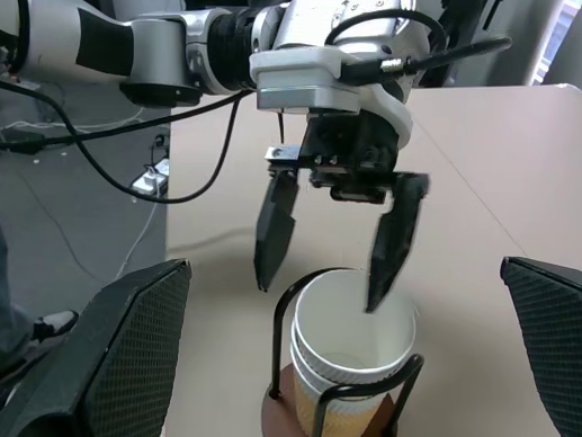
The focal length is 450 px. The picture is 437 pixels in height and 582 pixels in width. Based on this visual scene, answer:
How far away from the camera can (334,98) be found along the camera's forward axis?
21.2 centimetres

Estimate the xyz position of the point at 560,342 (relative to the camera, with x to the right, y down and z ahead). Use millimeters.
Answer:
(49, 23, 80)

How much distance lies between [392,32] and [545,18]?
1.17 meters

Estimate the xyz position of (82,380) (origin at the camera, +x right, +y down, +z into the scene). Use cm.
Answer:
(-2.8, 2.2, 6.0)

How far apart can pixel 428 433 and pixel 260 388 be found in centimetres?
13.0

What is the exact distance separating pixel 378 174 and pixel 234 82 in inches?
6.40

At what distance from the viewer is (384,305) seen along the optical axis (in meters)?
0.28

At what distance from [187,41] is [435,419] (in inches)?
13.80

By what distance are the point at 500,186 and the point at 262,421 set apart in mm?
424

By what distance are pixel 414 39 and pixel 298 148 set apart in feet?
0.31

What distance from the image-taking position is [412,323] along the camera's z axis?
255 millimetres

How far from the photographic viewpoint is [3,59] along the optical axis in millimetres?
298

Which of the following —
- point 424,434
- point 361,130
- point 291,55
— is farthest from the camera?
point 424,434

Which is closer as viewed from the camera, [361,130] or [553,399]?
[553,399]

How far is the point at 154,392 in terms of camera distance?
78 mm

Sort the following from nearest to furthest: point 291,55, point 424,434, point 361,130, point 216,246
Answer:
1. point 291,55
2. point 361,130
3. point 424,434
4. point 216,246

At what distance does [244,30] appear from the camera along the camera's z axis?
0.34 metres

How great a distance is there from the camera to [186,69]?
367 millimetres

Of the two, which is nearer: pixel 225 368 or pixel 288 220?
pixel 288 220

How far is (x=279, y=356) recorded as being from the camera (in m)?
0.30

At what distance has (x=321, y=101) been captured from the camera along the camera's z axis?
0.686 ft

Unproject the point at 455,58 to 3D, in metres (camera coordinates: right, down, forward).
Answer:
(0.075, -0.073, 0.204)

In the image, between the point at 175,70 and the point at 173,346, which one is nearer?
the point at 173,346
